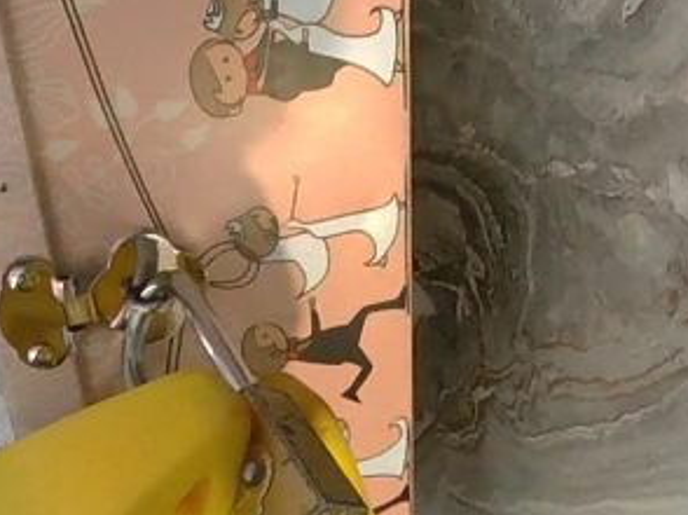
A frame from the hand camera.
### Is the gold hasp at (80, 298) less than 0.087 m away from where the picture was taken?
No.

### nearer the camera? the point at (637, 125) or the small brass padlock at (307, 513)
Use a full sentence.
Depth-wise, of the point at (637, 125) and the small brass padlock at (307, 513), the nearer is the small brass padlock at (307, 513).

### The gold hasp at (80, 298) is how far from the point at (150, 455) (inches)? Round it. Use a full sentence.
Measured in 3D, the distance from the point at (150, 455) to the gold hasp at (80, 298) is 2 in.

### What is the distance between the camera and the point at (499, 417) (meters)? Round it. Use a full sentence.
The range from the camera to the point at (499, 417) is 0.22 m.

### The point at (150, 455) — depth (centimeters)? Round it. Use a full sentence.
The distance between the lens and the point at (150, 455) is 11 cm.

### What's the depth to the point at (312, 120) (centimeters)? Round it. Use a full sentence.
The distance between the lens and the point at (312, 120) is 16 cm.

